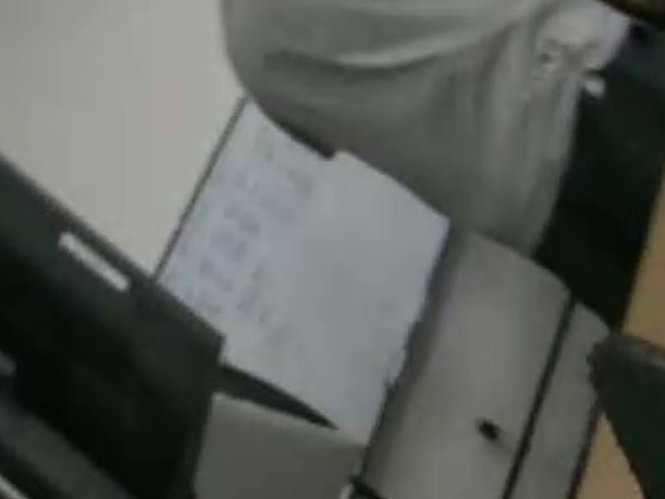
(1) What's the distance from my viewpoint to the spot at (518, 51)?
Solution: about 5.1 ft
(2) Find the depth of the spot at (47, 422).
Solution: about 3.5 ft
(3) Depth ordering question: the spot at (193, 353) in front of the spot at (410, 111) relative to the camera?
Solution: yes
